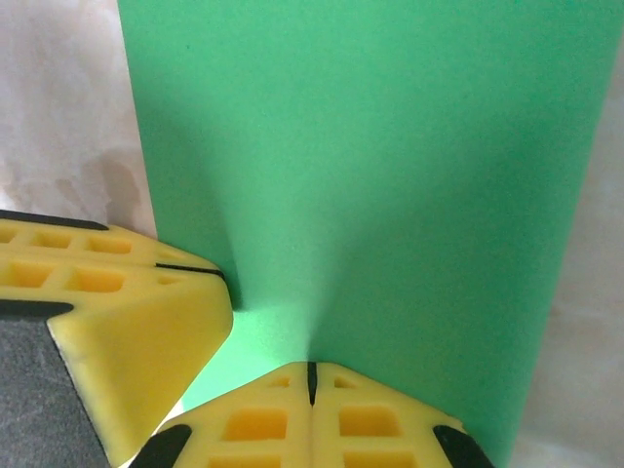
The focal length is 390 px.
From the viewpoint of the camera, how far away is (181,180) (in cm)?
9.3

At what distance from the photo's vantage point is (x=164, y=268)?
0.294 feet

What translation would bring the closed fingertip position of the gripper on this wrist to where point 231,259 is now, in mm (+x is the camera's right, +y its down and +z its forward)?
(-20, -30, 1)

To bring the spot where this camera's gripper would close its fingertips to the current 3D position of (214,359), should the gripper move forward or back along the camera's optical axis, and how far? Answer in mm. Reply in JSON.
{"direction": "forward", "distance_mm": 20}

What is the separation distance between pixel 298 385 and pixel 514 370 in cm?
4.1

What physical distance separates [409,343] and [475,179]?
0.035 metres

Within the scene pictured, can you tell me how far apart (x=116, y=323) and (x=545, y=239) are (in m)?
0.074

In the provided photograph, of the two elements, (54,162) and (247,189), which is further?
(54,162)

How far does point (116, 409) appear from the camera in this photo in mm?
72

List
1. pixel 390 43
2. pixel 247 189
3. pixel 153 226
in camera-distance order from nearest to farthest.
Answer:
pixel 390 43, pixel 247 189, pixel 153 226

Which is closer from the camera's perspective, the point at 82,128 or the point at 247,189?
the point at 247,189

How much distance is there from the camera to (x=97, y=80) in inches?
3.78

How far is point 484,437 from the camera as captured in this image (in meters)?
0.077

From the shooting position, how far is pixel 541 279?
62 millimetres

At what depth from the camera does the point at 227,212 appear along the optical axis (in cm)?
9.0

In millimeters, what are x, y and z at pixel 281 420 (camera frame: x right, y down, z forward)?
(-6, 34, 71)

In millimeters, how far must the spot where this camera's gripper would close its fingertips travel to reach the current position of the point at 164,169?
64

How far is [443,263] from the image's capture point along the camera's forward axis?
69 mm

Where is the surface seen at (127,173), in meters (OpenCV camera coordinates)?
(-0.050, -0.018, 0.103)

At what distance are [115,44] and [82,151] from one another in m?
0.035

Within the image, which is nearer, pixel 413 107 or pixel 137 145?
pixel 413 107

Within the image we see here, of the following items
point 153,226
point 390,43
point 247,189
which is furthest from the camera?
point 153,226

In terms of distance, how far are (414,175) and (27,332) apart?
0.226 feet

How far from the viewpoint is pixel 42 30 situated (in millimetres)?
99

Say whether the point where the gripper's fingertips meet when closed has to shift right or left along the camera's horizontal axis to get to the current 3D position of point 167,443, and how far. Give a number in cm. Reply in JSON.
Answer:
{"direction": "left", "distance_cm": 2.3}

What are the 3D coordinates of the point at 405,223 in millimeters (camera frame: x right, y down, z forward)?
(17, -3, 69)

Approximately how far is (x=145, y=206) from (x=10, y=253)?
1.28 inches
